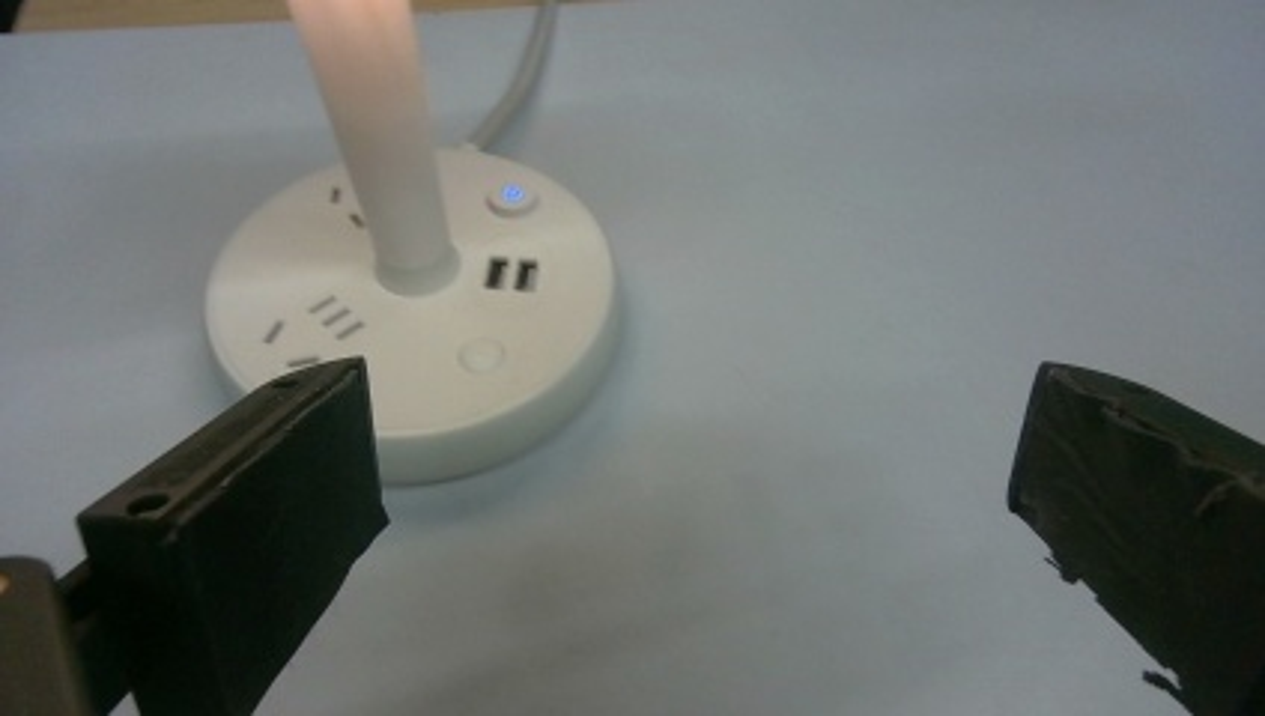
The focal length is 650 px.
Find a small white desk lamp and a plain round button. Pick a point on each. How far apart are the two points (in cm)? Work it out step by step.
Small white desk lamp: at (419, 261), depth ≈ 17.7 cm
Plain round button: at (481, 353), depth ≈ 17.5 cm
Gap in the image plane ≈ 3.1 cm
Depth gap = 17.7 - 17.5 = 0.2 cm
Total distance = √(gap in the image plane² + depth gap²) = √(3.1² + 0.2²) = 3.1 cm
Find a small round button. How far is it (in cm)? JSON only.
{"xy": [511, 201], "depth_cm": 20.8}
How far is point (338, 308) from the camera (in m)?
0.179
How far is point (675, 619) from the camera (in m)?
0.168
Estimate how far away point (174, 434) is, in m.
0.186
